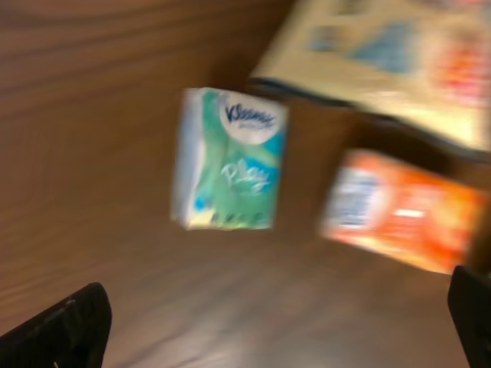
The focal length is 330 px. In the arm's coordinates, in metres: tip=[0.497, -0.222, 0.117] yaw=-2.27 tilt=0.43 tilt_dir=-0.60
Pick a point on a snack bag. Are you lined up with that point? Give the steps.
Snack bag: pixel (403, 214)
Where the gripper would land: (279, 235)
Error right in the image ≈ 0.070 m
Error up in the image ≈ 0.017 m
Image right, in the arm's axes = (cos(yaw), sin(yaw)) = (cos(-2.27), sin(-2.27)) = (-0.644, -0.765)
Image up, in the arm's axes = (-sin(yaw), cos(yaw)) = (0.765, -0.644)
Move = error right × image right + error up × image up = 0.070 × (-0.644, -0.765) + 0.017 × (0.765, -0.644) = (-0.032, -0.064) m
New position = tip + move = (0.497, -0.222) + (-0.032, -0.064) = (0.465, -0.286) m
Distance to move = √((-0.032)² + (-0.064)²) = 0.072 m
Lined up (within 0.02 m)? 0.072 ≥ 0.02, so no
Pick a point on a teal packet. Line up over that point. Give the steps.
Teal packet: pixel (233, 128)
Where the gripper would land: (279, 235)
Error right in the image ≈ -0.025 m
Error up in the image ≈ 0.064 m
Image right, in the arm's axes = (cos(yaw), sin(yaw)) = (cos(-2.27), sin(-2.27)) = (-0.644, -0.765)
Image up, in the arm's axes = (-sin(yaw), cos(yaw)) = (0.765, -0.644)
Move = error right × image right + error up × image up = -0.025 × (-0.644, -0.765) + 0.064 × (0.765, -0.644) = (0.065, -0.022) m
New position = tip + move = (0.497, -0.222) + (0.065, -0.022) = (0.562, -0.244) m
Distance to move = √(0.065² + (-0.022)²) = 0.069 m
Lined up before the move (within 0.02 m)? 0.069 ≥ 0.02, so no
